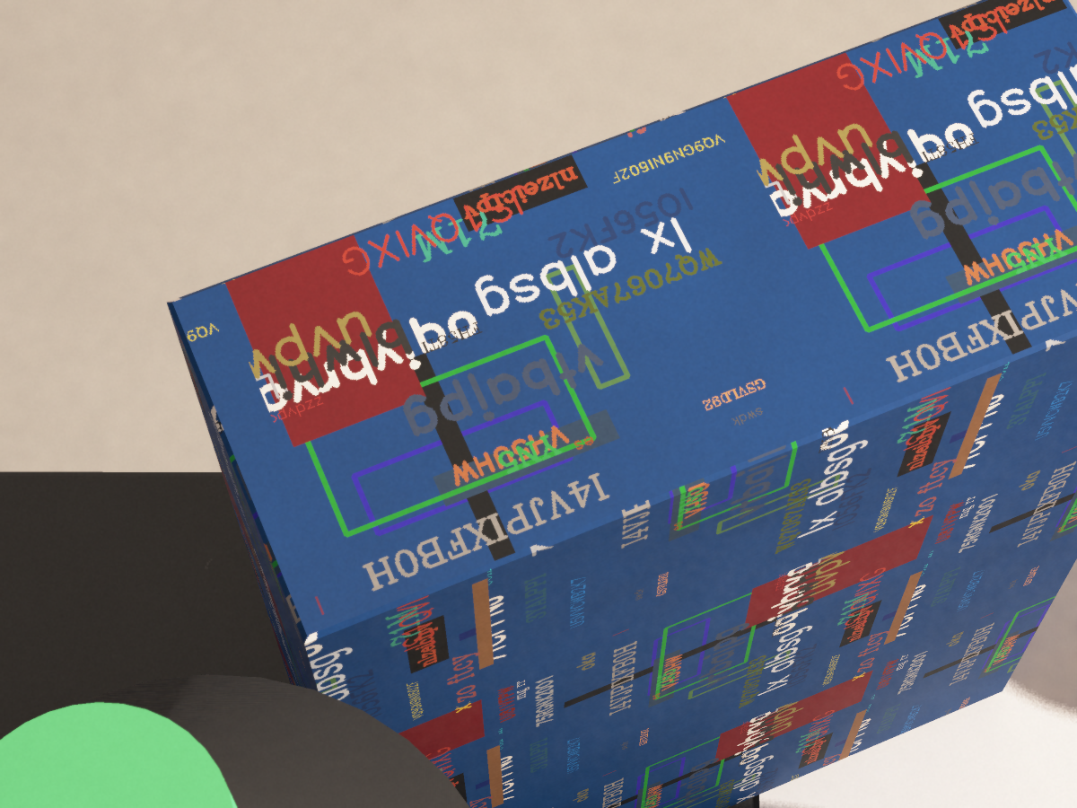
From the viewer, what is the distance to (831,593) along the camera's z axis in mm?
438

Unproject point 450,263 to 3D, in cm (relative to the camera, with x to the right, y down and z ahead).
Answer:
(-1.4, -2.2, 37.4)

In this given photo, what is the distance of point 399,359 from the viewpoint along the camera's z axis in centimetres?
36.7

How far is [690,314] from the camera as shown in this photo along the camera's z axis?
0.370m

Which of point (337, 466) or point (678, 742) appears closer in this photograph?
point (337, 466)

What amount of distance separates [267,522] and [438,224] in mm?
57

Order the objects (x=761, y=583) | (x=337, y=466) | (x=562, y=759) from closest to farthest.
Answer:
(x=337, y=466), (x=761, y=583), (x=562, y=759)

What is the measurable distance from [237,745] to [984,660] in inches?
11.08

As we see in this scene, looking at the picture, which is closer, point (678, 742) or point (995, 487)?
point (995, 487)

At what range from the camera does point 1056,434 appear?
0.409 meters

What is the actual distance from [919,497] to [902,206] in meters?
0.057

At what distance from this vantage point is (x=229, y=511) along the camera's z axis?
59.3 centimetres

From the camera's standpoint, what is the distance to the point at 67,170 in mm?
1722

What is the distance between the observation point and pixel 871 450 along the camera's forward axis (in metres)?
0.376

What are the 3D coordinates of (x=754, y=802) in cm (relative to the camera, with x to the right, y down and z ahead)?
(5.1, 9.5, 56.1)

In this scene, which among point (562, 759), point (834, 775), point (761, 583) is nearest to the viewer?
point (761, 583)

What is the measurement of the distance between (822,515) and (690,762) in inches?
4.93

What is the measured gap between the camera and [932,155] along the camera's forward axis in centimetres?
38.2

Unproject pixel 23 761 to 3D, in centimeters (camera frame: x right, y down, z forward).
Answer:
(-5.4, 3.7, 24.5)

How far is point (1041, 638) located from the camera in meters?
0.576

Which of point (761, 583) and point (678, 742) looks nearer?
point (761, 583)

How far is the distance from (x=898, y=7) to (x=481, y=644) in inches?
57.62
